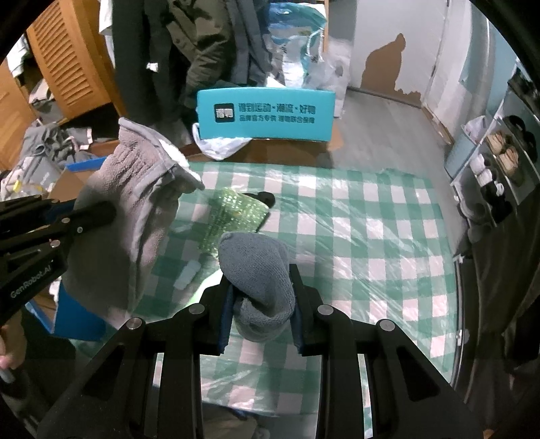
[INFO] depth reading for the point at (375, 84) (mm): 1172
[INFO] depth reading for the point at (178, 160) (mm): 132
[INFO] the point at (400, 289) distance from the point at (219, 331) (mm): 315
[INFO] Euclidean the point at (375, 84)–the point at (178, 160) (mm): 1700
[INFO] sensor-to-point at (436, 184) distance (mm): 804
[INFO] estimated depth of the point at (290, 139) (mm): 529
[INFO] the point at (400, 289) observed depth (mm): 263
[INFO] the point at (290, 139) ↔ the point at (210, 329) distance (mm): 533
